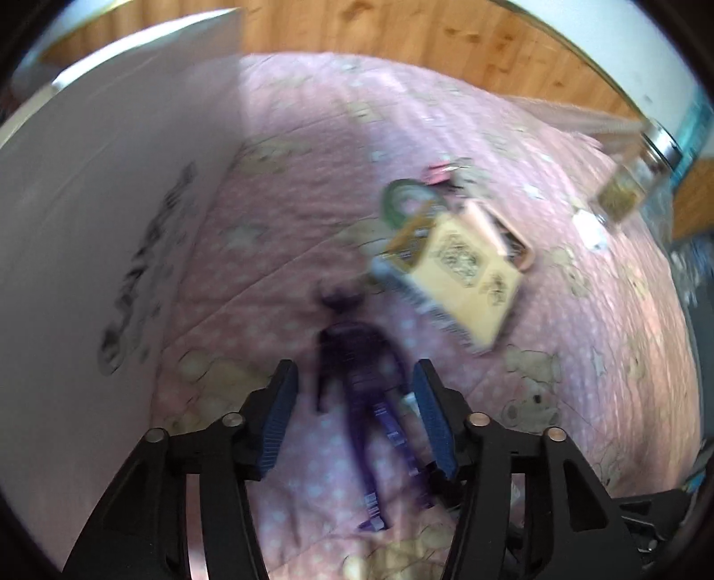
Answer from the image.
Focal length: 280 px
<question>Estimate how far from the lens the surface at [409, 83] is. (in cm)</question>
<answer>32.1 centimeters</answer>
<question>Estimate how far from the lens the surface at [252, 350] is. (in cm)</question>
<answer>12.3 centimeters</answer>
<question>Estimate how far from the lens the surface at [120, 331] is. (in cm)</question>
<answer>7.5 centimeters</answer>
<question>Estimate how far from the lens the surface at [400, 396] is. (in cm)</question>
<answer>12.4 centimeters</answer>
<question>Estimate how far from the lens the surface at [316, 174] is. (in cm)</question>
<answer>18.5 centimeters</answer>
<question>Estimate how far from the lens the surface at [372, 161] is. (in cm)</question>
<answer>20.2 centimeters</answer>
